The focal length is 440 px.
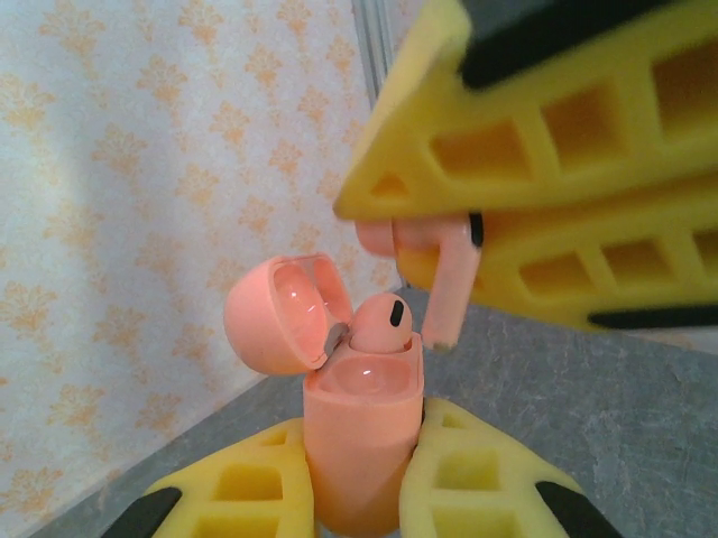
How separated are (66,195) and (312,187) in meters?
0.326

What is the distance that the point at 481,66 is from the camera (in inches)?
1.93

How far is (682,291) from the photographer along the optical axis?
0.206 ft

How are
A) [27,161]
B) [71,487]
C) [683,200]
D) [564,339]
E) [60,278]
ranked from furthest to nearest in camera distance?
[564,339]
[71,487]
[60,278]
[27,161]
[683,200]

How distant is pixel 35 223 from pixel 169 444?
29.9 cm

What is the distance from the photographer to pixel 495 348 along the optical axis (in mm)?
597

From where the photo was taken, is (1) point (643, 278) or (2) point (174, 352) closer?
(1) point (643, 278)

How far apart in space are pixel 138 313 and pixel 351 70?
0.478 meters

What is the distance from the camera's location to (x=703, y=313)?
0.064 m

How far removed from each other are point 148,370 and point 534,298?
0.553 meters

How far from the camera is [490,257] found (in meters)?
0.072

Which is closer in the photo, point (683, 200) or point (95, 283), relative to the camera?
point (683, 200)

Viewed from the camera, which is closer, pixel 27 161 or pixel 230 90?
pixel 27 161

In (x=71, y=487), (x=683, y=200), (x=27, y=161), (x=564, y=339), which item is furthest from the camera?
(x=564, y=339)

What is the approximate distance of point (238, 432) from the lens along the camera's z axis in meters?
0.540

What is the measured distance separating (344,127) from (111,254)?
394 millimetres

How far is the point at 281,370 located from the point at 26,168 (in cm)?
48.3

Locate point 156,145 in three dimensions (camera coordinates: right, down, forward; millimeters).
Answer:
(-229, -145, 510)

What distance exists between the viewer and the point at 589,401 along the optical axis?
474 mm

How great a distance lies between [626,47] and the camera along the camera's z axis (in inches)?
1.68

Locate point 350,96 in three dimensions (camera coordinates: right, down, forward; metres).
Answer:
(-0.005, -0.276, 0.700)

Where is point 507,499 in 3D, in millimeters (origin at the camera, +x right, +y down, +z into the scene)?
(20, 30, 57)

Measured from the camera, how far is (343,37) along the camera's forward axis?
2.210ft
